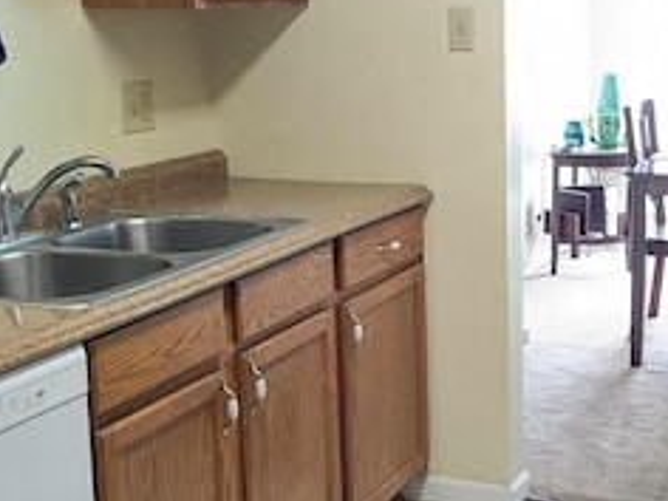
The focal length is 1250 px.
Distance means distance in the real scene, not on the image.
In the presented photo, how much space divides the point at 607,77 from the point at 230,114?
3033mm

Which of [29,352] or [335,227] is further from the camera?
[335,227]

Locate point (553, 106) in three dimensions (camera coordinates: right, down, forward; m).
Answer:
(1.11, -0.73, 6.21)

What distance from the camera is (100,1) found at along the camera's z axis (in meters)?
2.92

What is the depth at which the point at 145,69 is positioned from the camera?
315cm

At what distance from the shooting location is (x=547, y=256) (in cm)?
629

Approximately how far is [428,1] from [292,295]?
0.92 m

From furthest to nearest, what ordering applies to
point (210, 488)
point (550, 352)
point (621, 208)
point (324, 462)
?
point (621, 208) > point (550, 352) > point (324, 462) > point (210, 488)

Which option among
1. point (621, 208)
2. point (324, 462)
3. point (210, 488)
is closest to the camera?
point (210, 488)

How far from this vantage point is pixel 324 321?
276 cm

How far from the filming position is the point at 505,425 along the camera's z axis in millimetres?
3230

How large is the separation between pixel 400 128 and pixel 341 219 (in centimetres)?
50

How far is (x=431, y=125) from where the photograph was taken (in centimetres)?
316

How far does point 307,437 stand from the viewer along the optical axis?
8.91 ft

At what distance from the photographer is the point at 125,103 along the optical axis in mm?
3094

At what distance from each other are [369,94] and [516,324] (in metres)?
0.70

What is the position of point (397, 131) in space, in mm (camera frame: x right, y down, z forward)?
(166, -305, 3209)

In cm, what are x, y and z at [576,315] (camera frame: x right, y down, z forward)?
(103, 28, 524)

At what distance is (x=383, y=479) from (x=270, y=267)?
803mm

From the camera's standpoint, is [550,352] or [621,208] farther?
[621,208]

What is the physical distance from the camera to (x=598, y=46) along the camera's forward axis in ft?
21.6

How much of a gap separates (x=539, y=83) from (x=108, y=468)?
4318 mm

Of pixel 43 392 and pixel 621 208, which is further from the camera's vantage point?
pixel 621 208
